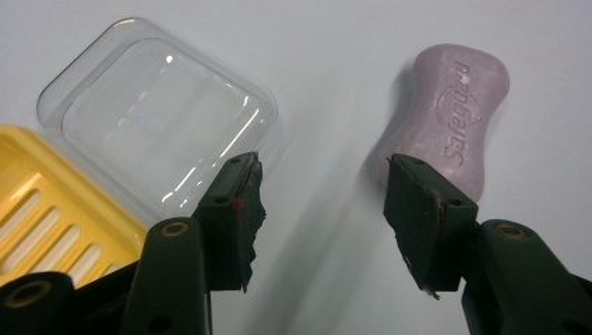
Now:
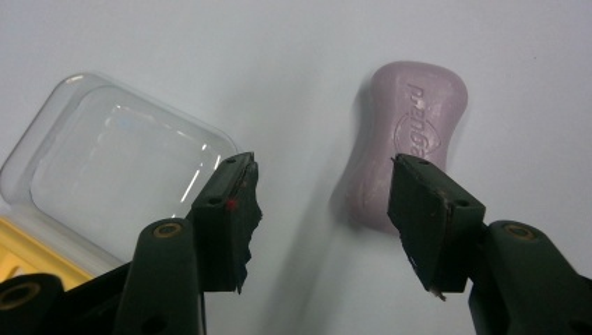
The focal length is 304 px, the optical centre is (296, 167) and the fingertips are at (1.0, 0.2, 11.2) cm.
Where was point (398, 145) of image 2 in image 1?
[440, 114]
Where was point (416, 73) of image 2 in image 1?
[463, 53]
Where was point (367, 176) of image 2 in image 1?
[406, 140]
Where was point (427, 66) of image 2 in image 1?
[474, 50]
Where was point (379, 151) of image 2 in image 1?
[419, 117]
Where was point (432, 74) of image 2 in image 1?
[478, 55]
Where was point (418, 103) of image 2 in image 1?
[462, 79]
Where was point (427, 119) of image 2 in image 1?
[471, 94]
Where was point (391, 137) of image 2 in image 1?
[434, 105]
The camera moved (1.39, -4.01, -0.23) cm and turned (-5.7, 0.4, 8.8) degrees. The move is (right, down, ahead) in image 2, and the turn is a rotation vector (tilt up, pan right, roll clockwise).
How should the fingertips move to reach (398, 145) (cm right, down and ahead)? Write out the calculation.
Match in image 1: (440, 114)
Lens distortion: small
With the camera's turn undone = (440, 114) rotated by (5.7, -0.4, -8.8) degrees = (429, 61)
Disparity in y = 61 − 145 = -84 px
Pixels from centre = 61 − 167 = -106 px
Depth = (focal length × move down − pixels from centre × move ahead) ÷ disparity = (304 × (-4.01) − (-106) × (-0.23)) ÷ (-84) = (-1219.04 − 24.38) ÷ (-84) = -1243.42 ÷ (-84) = 14.8 cm
Right of the camera = (x − centre x) × depth ÷ focal length = (398 − 296) × 14.8 ÷ 304 = 5.0 cm
Down from the camera = (y − centre y) × depth ÷ focal length = (145 − 167) × 14.8 ÷ 304 = -1.1 cm
Offset = (right, down, depth) − fingertips = (5.0, -1.1, 14.8) − (1.0, 0.2, 11.2) = (4.0, -1.3, 3.6) cm
Is that point where the fingertips would close? no
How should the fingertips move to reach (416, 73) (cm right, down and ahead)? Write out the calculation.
Match in image 1: (463, 53)
Lens distortion: small
With the camera's turn undone = (463, 53) rotated by (5.7, -0.4, -8.8) degrees = (446, -8)
Disparity in y = -8 − 73 = -81 px
Pixels from centre = -8 − 167 = -175 px
Depth = (focal length × move down − pixels from centre × move ahead) ÷ disparity = (304 × (-4.01) − (-175) × (-0.23)) ÷ (-81) = (-1219.04 − 40.25) ÷ (-81) = -1259.29 ÷ (-81) = 15.5 cm
Right of the camera = (x − centre x) × depth ÷ focal length = (416 − 296) × 15.5 ÷ 304 = 6.1 cm
Down from the camera = (y − centre y) × depth ÷ focal length = (73 − 167) × 15.5 ÷ 304 = -4.8 cm
Offset = (right, down, depth) − fingertips = (6.1, -4.8, 15.5) − (1.0, 0.2, 11.2) = (5.1, -5.0, 4.3) cm
Is that point where the fingertips would close? no
